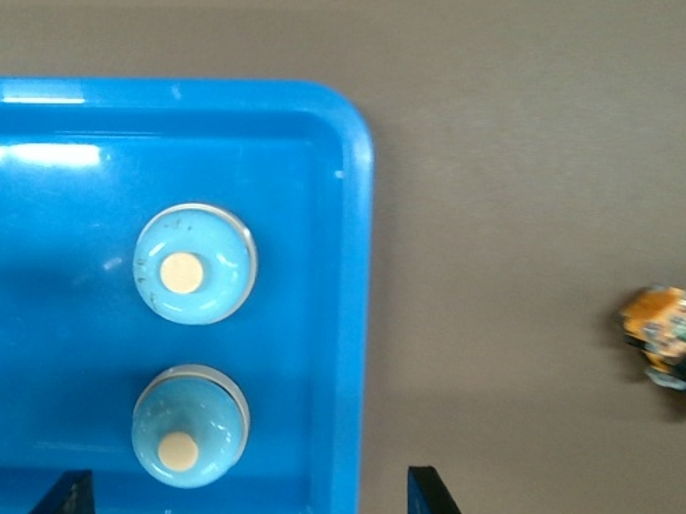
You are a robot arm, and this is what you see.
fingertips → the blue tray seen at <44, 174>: 21 cm
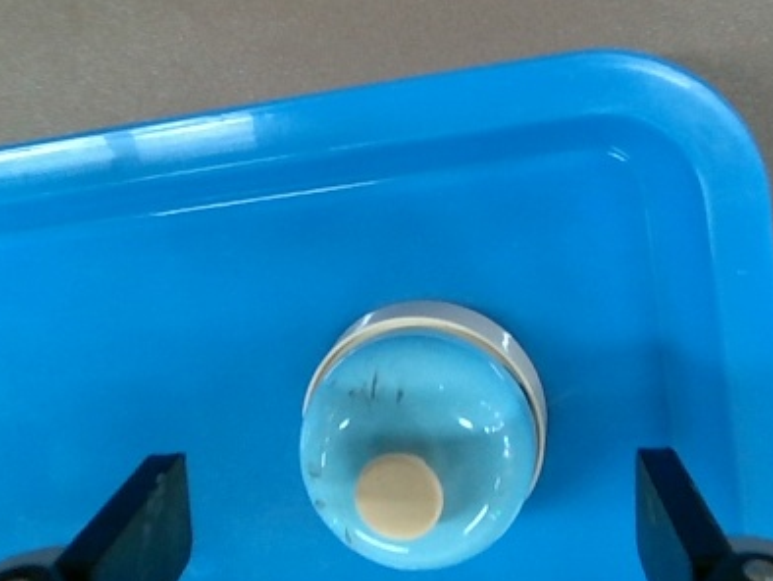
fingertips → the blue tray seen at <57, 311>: 12 cm
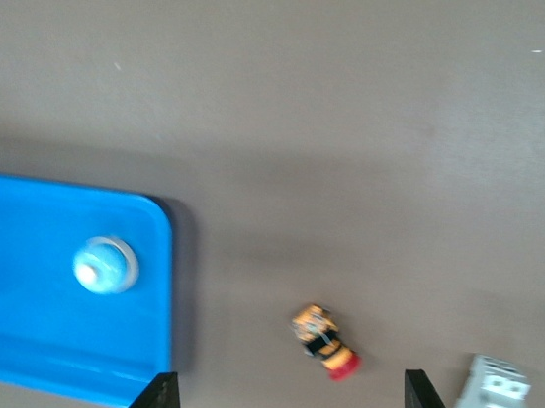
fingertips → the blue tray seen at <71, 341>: 45 cm
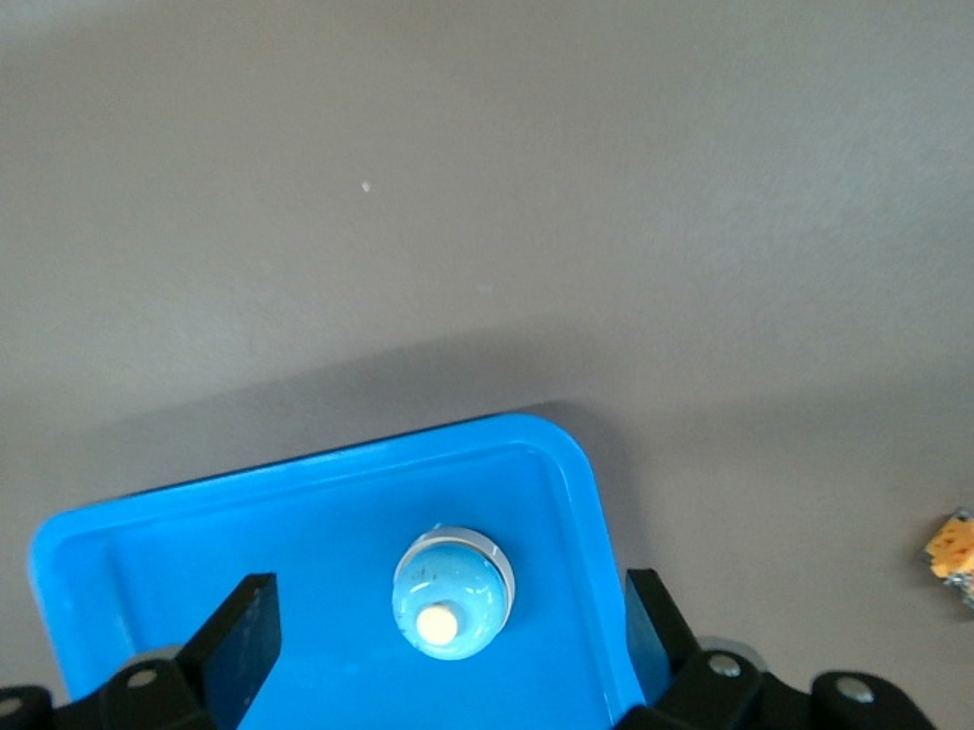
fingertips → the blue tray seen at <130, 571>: 30 cm
